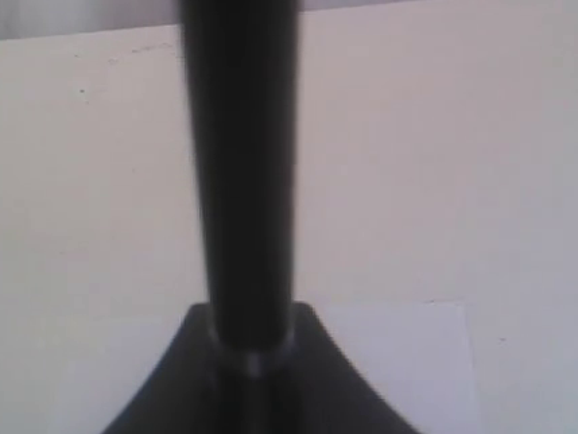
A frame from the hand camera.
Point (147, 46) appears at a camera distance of 51.7 cm.
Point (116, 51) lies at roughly 52.2 cm from the camera.
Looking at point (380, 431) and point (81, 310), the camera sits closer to point (380, 431).
